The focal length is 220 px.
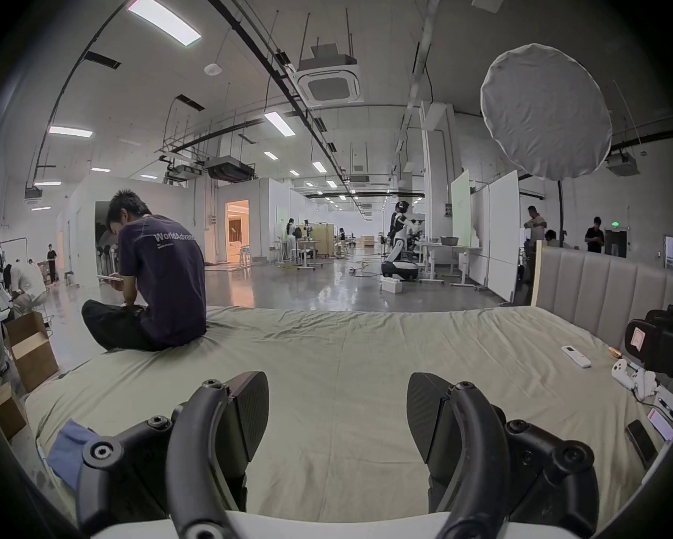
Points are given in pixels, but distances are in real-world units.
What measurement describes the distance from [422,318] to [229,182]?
7916 millimetres

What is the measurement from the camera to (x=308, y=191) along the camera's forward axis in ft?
25.074

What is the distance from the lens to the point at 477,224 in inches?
136.41

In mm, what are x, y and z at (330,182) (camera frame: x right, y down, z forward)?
(-223, -3154, 7474)

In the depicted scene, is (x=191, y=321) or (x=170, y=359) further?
(x=191, y=321)

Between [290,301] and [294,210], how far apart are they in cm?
539.2

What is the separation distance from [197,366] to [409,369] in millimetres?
624

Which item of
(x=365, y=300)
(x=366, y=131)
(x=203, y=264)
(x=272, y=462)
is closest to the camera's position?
(x=272, y=462)

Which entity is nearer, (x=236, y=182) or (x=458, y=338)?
(x=458, y=338)

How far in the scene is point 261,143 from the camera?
6580mm

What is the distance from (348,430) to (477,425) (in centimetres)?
38.5

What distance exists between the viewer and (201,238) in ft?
21.224

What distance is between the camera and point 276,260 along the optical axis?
687.8 cm

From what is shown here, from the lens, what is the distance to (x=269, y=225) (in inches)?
270.47

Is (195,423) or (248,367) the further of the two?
(248,367)

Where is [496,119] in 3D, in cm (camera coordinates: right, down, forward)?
(91.3, -88.2, 81.7)

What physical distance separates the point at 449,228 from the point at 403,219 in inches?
85.71

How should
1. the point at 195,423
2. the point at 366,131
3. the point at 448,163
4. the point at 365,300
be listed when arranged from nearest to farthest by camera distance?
the point at 195,423 → the point at 365,300 → the point at 448,163 → the point at 366,131

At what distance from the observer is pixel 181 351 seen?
59.0cm

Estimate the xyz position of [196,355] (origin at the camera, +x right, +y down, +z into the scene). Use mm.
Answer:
(-465, 280, 582)

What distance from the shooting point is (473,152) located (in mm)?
5225

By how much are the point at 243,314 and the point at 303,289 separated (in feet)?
8.839

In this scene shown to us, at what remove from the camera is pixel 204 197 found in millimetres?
6327
